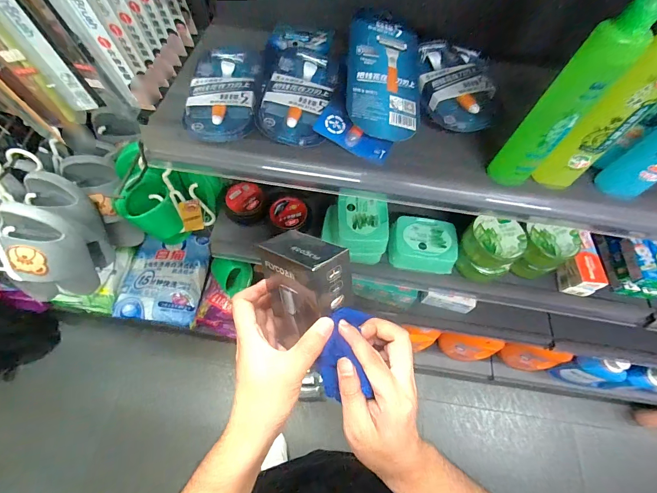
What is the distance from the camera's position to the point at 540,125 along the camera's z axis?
0.313m

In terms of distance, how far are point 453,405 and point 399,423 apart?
3.901ft

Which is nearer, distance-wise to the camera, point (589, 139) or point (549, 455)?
point (589, 139)

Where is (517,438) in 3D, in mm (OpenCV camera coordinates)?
(721, 733, 1221)

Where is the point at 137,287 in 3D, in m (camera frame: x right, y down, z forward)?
(-0.732, 0.157, 1.222)

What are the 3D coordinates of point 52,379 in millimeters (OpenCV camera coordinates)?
(-1150, 553, 1328)

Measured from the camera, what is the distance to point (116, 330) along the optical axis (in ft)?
4.398

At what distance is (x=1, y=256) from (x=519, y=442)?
1.637m

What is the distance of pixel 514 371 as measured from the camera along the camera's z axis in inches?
45.72

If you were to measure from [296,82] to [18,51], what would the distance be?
313mm

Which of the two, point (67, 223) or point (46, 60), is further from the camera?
point (67, 223)

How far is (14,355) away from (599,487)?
234.3 centimetres

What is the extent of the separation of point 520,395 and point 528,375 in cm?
17.9

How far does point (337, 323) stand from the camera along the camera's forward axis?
10.74 inches

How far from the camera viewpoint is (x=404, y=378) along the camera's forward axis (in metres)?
0.272

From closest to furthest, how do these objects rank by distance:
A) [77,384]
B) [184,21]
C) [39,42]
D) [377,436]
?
[377,436] → [39,42] → [184,21] → [77,384]

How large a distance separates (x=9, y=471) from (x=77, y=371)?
17.53 inches

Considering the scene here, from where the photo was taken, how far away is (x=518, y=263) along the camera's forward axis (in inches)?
24.48

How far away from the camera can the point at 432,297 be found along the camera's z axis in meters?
0.863

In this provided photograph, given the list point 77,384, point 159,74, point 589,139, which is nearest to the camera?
point 589,139

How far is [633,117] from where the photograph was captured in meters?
0.291

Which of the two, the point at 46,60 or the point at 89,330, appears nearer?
the point at 46,60

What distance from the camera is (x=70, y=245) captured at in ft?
1.905
